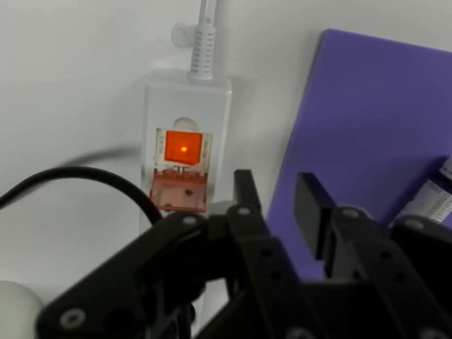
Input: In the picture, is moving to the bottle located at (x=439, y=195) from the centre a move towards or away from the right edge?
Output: Towards.
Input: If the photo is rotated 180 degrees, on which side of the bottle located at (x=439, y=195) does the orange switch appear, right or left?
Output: Right.
